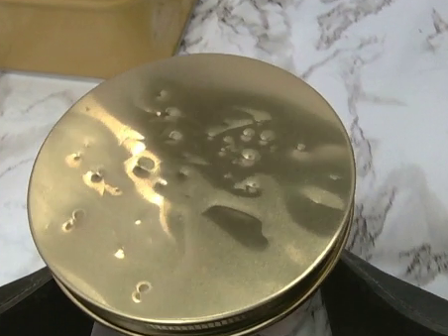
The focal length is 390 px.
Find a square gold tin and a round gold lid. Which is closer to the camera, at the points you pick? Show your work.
Square gold tin: at (98, 28), depth ~ 17.7 cm
Round gold lid: at (193, 184), depth ~ 9.3 cm
Compare the depths: 9.3 < 17.7
Answer: round gold lid
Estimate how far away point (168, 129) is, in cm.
10.2
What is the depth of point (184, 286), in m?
0.08
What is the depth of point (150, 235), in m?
0.09
